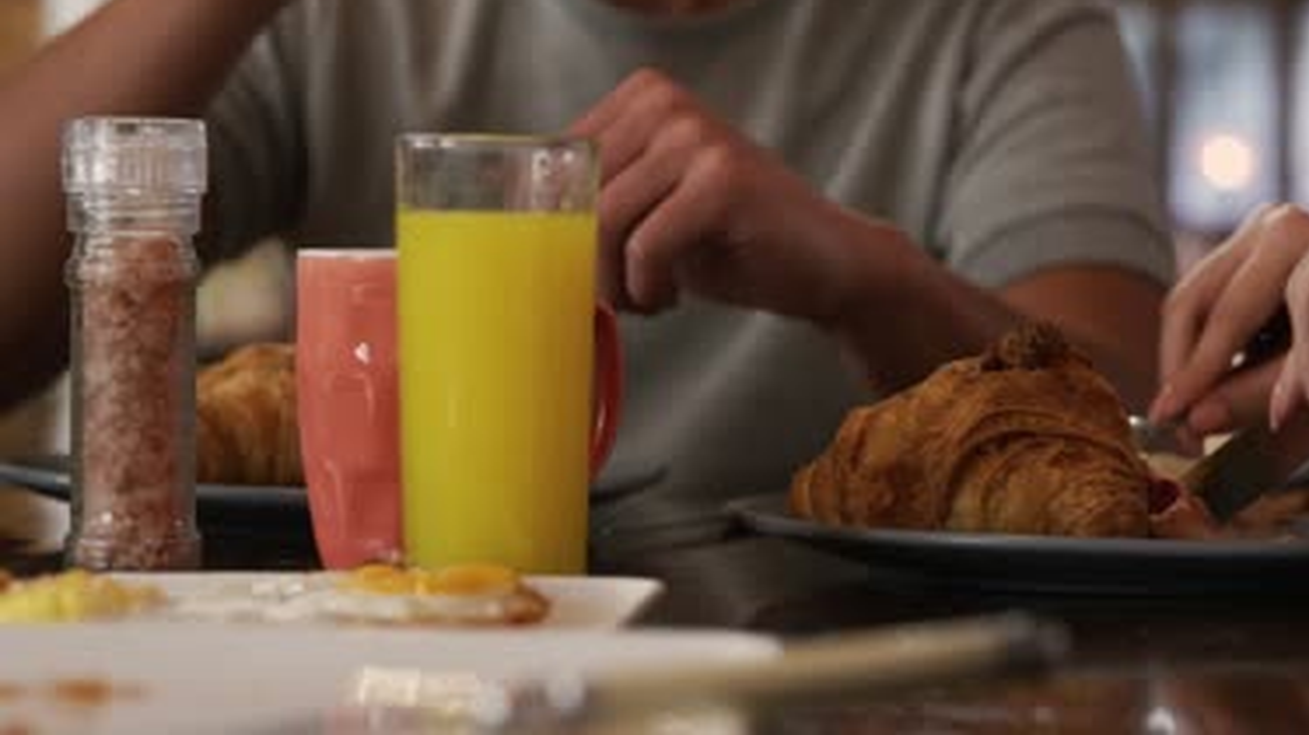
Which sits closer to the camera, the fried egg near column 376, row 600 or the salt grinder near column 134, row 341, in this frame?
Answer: The fried egg.
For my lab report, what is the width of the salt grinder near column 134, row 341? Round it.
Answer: ~0.04 m.
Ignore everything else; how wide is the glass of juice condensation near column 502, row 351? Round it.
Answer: ~0.07 m.
